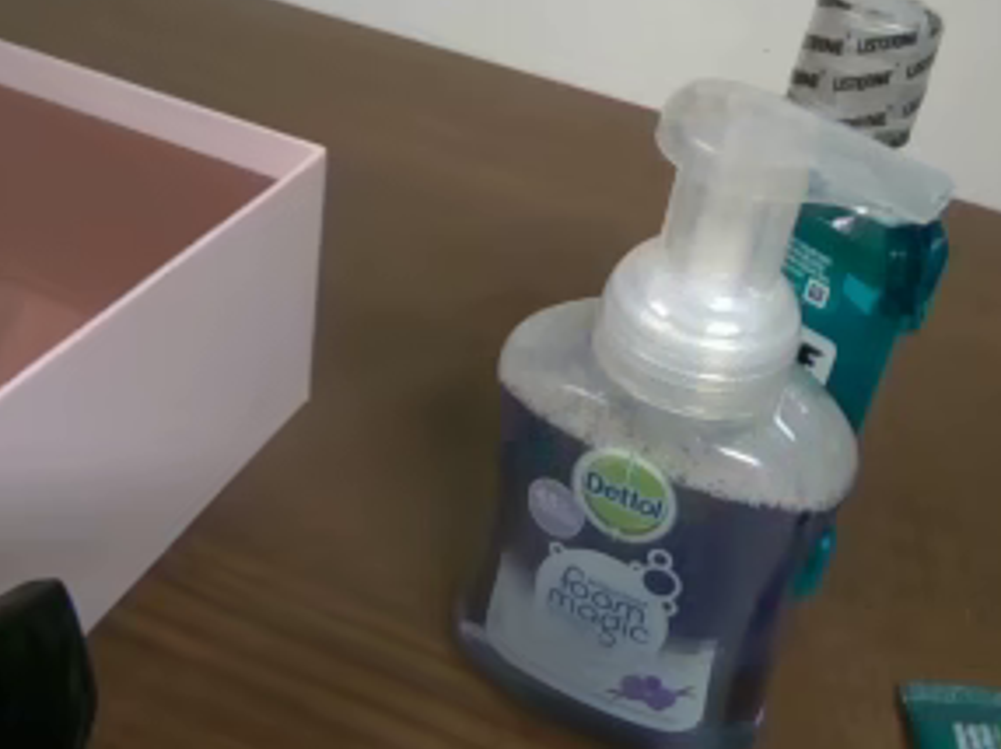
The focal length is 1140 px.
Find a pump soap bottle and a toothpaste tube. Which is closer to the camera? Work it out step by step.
Pump soap bottle: pixel (677, 439), depth ≈ 23.7 cm
Toothpaste tube: pixel (964, 719), depth ≈ 30.0 cm
Comparison: 23.7 < 30.0
Closer to the camera: pump soap bottle
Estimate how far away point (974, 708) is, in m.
0.30
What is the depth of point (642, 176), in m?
0.57
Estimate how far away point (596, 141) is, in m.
0.59
